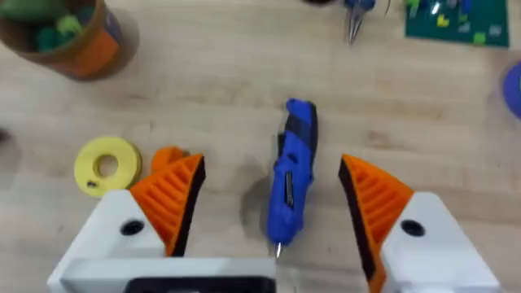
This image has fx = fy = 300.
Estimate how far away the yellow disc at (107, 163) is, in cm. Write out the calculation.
Actual size ≈ 9.4 cm
Endpoints: (74, 176), (138, 153)
Size in pixels = √((138 − 74)² + (176 − 153)²) = 68 px
Distance from the camera = focal length × actual size / size in pixels = 300 × 9.4 / 68 = 41.5 cm
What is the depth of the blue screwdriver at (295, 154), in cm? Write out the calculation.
Actual size ≈ 19.9 cm
Endpoints: (283, 246), (303, 100)
Size in pixels = √((303 − 283)² + (246 − 100)²) = 147 px
Distance from the camera = focal length × actual size / size in pixels = 300 × 19.9 / 147 = 40.6 cm
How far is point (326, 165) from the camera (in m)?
0.441
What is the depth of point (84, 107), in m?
0.462
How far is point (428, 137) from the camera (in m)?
0.449
